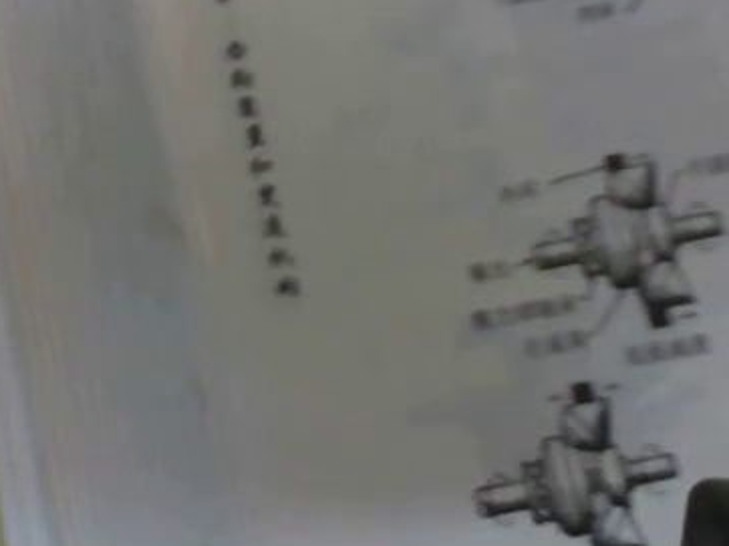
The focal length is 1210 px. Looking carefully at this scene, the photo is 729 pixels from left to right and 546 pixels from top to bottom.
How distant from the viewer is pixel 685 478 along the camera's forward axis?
0.17 m

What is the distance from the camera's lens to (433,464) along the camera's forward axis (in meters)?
0.17

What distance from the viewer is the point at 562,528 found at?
167 millimetres

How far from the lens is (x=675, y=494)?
17.1 centimetres
